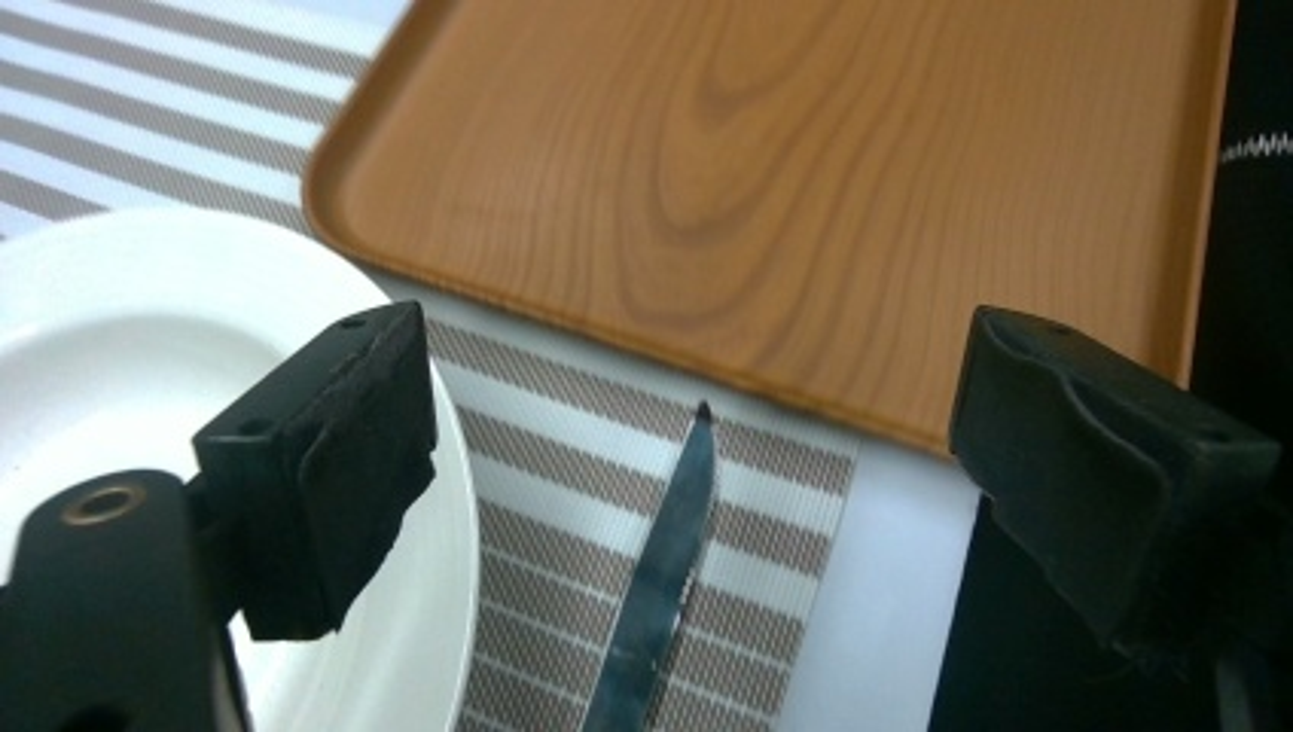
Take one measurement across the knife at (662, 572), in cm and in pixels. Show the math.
Actual span: about 1.4 cm
Opposite edges: (637, 564), (689, 581)
Span in pixels = sqrt((689 - 637)^2 + (581 - 564)^2) = 55 px
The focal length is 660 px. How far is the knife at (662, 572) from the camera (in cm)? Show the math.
Depth = focal length * actual span / span in pixels = 660 * 1.4 / 55 = 16.8 cm
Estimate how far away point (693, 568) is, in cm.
17.2
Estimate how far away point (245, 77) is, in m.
0.254
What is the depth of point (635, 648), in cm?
16.6
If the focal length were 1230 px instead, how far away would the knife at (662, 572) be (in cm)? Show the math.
Depth = focal length * actual span / span in pixels = 1230 * 1.4 / 55 = 31.3 cm
